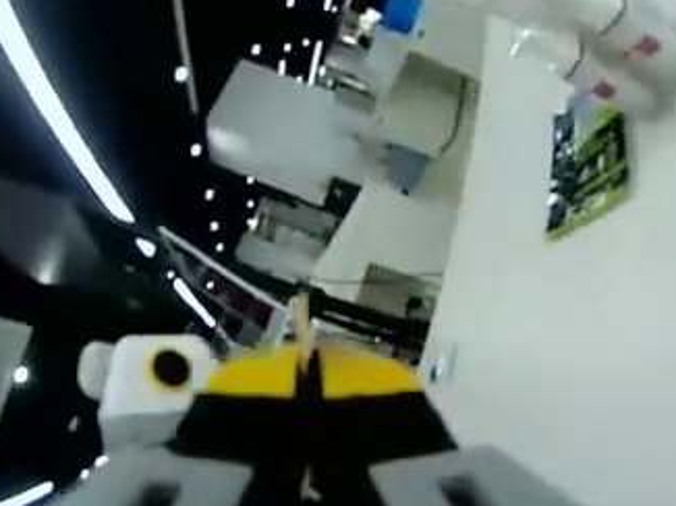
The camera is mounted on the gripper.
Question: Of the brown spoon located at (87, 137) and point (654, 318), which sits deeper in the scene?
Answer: No brown spoon in view, so I can't say.

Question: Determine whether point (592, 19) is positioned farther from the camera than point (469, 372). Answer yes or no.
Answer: no

